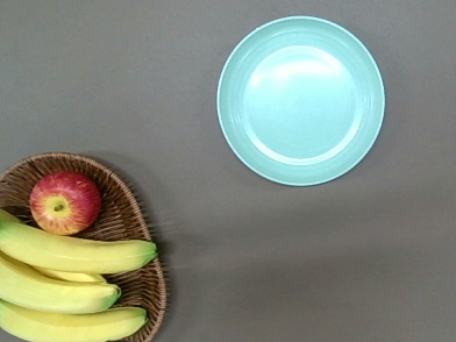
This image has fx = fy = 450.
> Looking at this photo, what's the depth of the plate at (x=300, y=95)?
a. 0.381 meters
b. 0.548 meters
b.
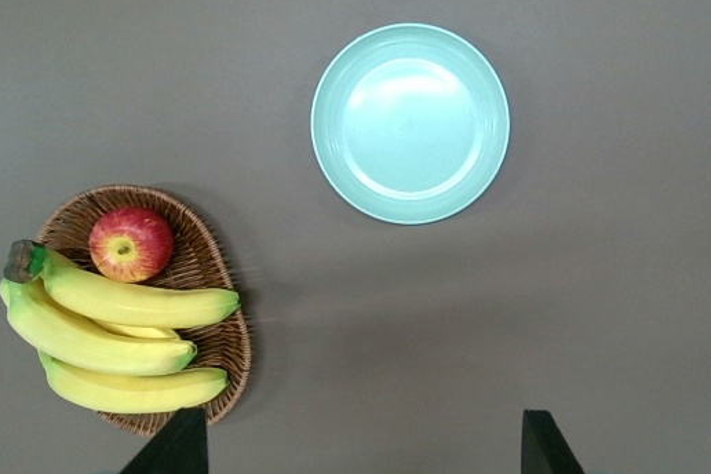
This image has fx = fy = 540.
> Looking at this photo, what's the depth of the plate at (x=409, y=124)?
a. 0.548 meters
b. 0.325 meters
a.
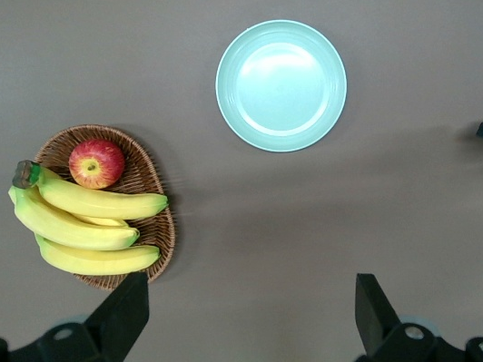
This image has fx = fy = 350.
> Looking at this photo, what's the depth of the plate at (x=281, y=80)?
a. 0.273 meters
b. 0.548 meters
b.
